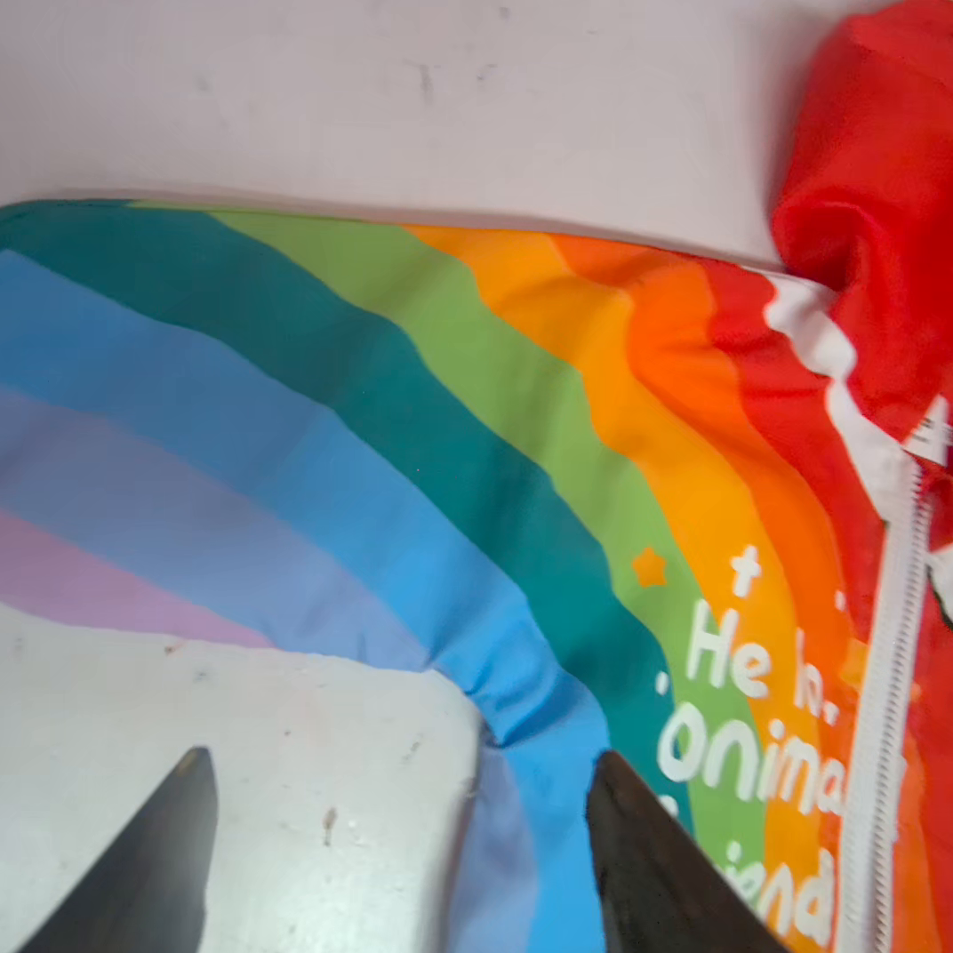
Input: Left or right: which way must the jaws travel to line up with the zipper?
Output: right
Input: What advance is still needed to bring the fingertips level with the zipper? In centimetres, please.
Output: 12.1 cm
